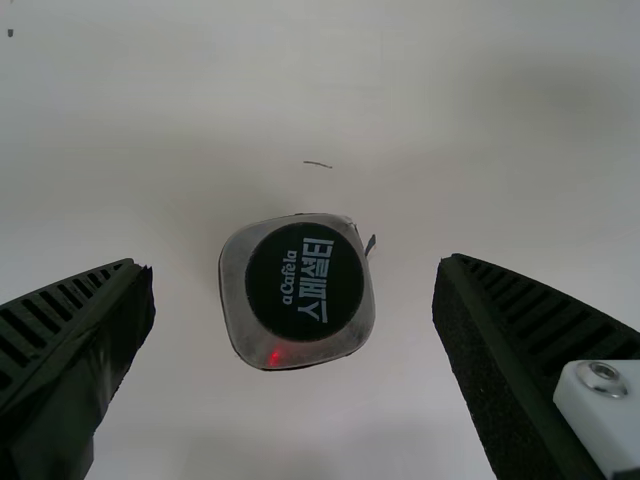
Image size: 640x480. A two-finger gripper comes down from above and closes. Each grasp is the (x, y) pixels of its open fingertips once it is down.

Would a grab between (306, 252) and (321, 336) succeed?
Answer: No

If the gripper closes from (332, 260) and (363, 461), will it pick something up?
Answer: No

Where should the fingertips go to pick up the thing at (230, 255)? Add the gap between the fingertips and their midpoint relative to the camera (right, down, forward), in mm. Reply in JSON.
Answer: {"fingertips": [[271, 200], [304, 393]], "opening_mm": 75, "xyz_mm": [-12, 23, 152]}

